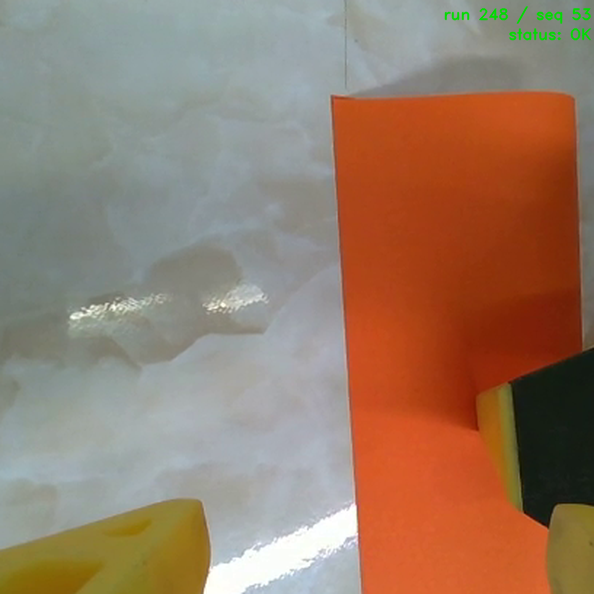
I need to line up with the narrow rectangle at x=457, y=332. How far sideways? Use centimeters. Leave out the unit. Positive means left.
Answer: -2.7
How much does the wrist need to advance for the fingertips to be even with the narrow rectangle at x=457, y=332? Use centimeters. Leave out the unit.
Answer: 11.0
